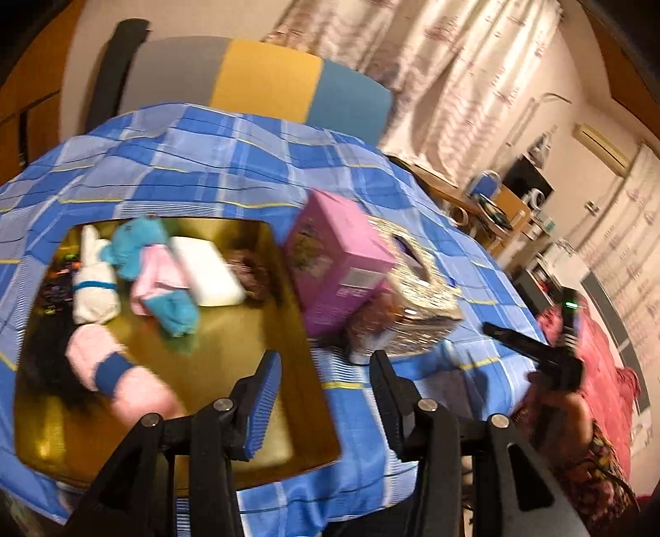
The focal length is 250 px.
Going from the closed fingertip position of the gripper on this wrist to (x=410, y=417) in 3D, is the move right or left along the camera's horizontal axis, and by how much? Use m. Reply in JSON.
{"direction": "right", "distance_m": 0.028}

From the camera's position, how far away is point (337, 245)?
7.74 inches

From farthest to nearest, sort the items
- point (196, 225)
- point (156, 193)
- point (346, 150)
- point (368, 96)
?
point (368, 96)
point (346, 150)
point (156, 193)
point (196, 225)

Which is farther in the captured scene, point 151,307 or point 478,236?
point 478,236

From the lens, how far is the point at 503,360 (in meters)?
0.41

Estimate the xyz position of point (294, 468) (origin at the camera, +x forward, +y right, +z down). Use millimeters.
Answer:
(172, -25, 149)

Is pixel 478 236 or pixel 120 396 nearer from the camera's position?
pixel 120 396

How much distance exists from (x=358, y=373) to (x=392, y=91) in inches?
50.11

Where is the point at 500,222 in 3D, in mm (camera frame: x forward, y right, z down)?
(1559, 1356, -507)

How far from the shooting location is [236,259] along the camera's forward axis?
11.63 inches

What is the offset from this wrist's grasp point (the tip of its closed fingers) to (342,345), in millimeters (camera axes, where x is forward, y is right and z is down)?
(151, 21, 30)

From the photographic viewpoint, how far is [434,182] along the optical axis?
3.733 ft

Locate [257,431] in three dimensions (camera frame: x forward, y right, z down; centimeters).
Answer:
(7.4, -2.3, 4.9)

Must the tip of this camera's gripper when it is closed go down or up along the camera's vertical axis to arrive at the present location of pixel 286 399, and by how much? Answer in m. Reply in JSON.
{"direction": "down", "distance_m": 0.069}

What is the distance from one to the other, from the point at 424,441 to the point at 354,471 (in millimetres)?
168

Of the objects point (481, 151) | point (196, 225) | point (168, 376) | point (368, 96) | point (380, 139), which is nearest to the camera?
point (168, 376)

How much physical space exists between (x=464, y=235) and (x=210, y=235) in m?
0.85

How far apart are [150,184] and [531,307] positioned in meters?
3.08

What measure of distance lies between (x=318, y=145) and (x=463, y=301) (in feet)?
2.16

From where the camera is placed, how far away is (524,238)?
186.4 cm

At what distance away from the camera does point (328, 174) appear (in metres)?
0.67

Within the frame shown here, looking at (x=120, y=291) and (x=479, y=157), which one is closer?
(x=120, y=291)

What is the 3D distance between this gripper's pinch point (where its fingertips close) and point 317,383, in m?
0.07

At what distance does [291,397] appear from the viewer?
0.723 ft

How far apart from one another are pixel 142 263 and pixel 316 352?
0.20 metres

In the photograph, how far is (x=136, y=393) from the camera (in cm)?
13.8

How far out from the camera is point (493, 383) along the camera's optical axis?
350 mm
